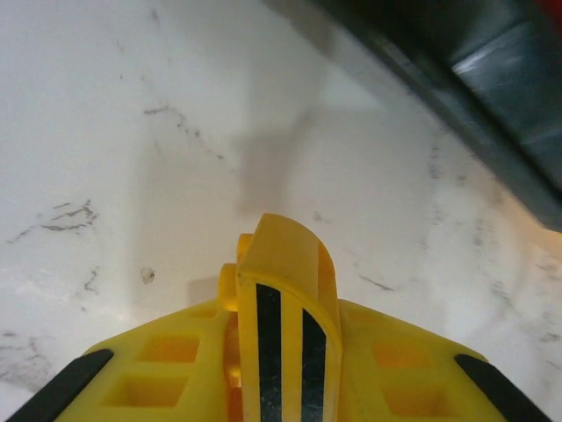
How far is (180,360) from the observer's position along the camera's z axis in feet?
0.237

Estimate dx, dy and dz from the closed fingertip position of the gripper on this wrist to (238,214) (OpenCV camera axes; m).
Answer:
(-0.014, -0.028, 0.011)

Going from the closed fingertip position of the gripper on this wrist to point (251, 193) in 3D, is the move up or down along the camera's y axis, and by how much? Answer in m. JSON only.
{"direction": "up", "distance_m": 0.034}

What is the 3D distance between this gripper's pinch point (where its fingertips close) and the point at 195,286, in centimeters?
3.1

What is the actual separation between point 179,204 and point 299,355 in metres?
0.056

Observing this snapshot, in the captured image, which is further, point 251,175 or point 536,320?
point 536,320

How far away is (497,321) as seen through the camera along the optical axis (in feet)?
0.527

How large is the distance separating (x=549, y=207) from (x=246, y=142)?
0.091 meters

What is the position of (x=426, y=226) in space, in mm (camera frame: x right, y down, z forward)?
(56, 6, 131)

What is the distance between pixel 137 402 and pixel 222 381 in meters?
0.016

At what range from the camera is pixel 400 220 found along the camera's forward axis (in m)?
0.126

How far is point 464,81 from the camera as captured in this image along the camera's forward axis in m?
0.074

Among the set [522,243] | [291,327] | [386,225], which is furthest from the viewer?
[522,243]

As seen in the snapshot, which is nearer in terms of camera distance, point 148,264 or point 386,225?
point 148,264

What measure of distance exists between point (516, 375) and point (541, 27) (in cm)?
18.3

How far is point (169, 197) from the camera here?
98 mm

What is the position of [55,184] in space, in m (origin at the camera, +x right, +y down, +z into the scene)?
(-0.058, -0.007, 0.088)

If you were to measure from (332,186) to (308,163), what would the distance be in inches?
0.46

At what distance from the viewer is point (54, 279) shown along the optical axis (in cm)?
9.4

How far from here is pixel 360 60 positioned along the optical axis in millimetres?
104

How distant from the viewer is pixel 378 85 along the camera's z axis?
10.8 centimetres

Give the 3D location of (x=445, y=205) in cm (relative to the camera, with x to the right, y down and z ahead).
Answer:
(6.3, -0.2, 13.1)

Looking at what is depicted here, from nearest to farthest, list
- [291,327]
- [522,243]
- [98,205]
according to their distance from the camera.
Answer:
[291,327], [98,205], [522,243]

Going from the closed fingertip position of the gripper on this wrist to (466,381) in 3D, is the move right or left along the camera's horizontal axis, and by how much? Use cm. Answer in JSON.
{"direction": "right", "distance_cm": 2.9}

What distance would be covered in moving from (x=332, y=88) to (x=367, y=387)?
8.2 cm

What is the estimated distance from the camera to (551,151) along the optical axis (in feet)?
0.278
